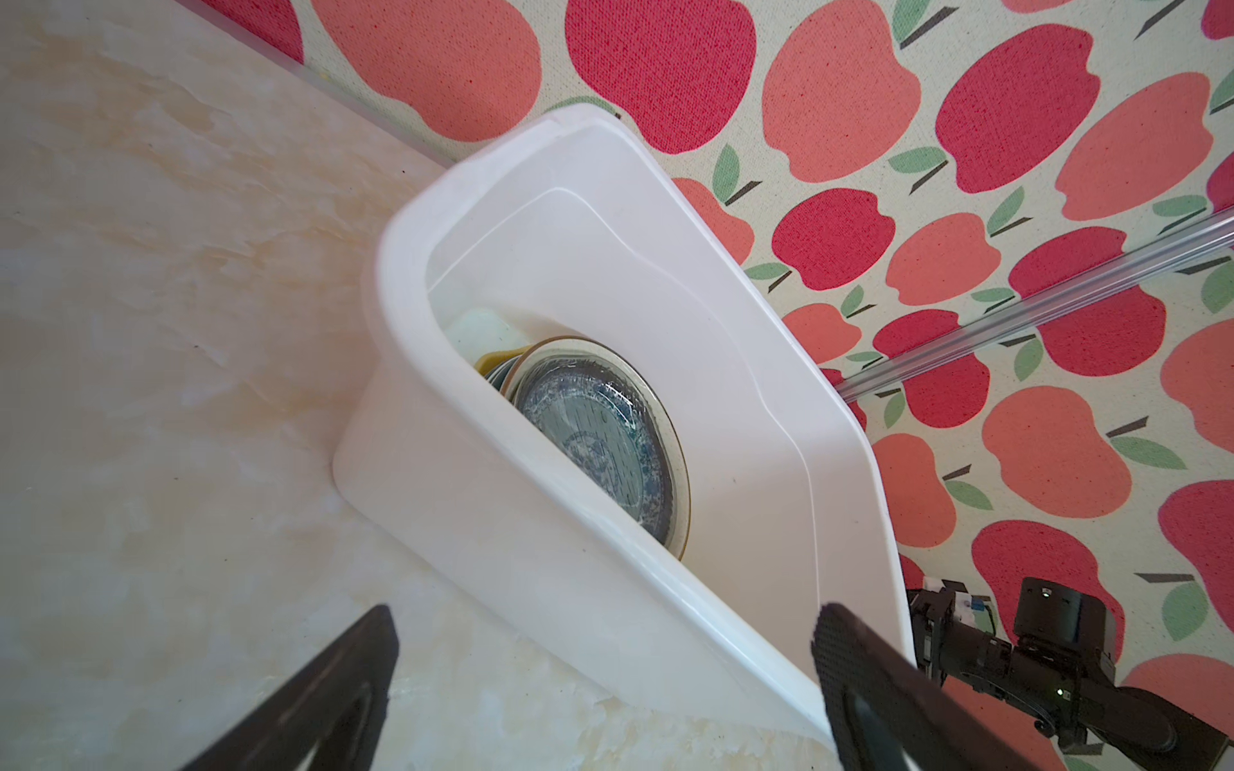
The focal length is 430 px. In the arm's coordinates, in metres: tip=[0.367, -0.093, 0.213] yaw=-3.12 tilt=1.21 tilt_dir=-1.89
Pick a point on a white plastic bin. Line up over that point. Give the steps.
White plastic bin: at (554, 239)
Where the gripper would land: (350, 667)
Gap right in the image ~ 0.033 m
Gap up in the image ~ 0.242 m
Image right, in the arm's axes = (cos(yaw), sin(yaw)) = (cos(-3.12), sin(-3.12)) = (-1.000, -0.022)
Image up, in the arm's axes = (-sin(yaw), cos(yaw)) = (0.022, -1.000)
Move = gap right * image right + gap up * image up = 0.033 * (-1.000, -0.022) + 0.242 * (0.022, -1.000) = (-0.028, -0.243) m
Target = tip + move = (0.367, -0.093) + (-0.028, -0.243) = (0.339, -0.336) m
Length of the move = sqrt((-0.028)**2 + (-0.243)**2) = 0.245 m
Lined up already (within 0.02 m)? 0.245 >= 0.02, so no
